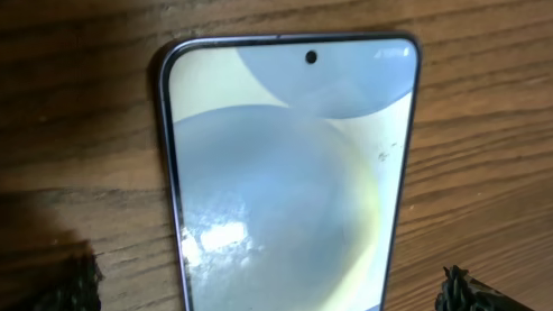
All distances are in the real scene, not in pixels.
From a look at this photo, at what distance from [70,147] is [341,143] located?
0.238ft

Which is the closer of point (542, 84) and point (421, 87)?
point (421, 87)

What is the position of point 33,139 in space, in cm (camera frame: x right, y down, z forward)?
(-5.4, -0.3, 7.9)

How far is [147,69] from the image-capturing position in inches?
3.35

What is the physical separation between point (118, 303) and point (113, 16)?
0.077 meters

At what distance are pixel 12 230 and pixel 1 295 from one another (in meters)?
0.018

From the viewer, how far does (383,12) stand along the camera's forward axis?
10.9 centimetres

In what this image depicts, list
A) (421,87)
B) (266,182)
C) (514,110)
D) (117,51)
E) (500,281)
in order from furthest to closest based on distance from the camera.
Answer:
(500,281), (514,110), (421,87), (266,182), (117,51)

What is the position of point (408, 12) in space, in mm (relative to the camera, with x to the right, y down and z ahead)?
(41, -44, 113)

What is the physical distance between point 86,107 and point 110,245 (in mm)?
38

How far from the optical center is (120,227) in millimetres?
95

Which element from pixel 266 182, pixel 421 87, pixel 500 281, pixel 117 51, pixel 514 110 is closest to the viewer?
pixel 117 51

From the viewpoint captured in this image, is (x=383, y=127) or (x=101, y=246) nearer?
(x=101, y=246)

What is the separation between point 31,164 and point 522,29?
0.544ft

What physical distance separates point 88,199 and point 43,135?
0.062 ft

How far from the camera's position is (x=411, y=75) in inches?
4.47

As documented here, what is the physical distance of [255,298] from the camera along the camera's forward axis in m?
0.117

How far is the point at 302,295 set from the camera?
0.410ft

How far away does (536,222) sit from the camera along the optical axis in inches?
7.75

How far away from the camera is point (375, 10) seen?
107mm

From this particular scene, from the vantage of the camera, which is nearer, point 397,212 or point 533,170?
point 397,212

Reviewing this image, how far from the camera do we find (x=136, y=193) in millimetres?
94

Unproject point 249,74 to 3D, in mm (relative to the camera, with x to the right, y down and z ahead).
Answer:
(-7, -20, 91)
